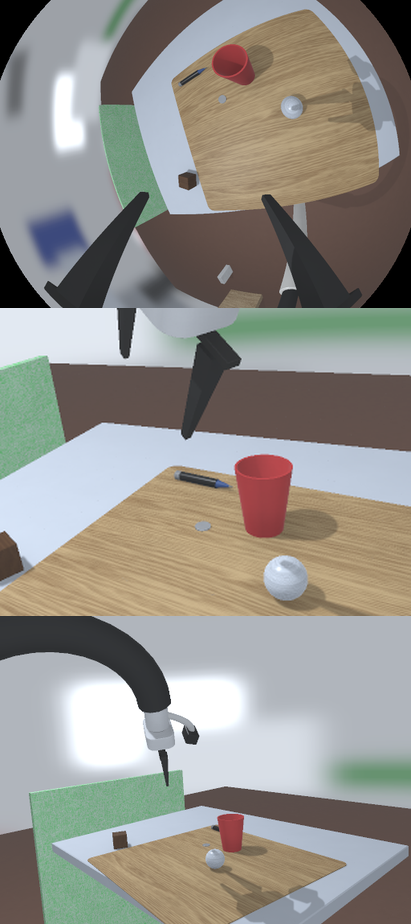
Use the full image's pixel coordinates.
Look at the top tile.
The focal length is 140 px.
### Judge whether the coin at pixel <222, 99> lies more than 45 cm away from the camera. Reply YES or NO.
NO.

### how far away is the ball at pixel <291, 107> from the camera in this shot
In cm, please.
18.7 cm.

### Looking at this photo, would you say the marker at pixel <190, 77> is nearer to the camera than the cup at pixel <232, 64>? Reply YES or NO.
NO.

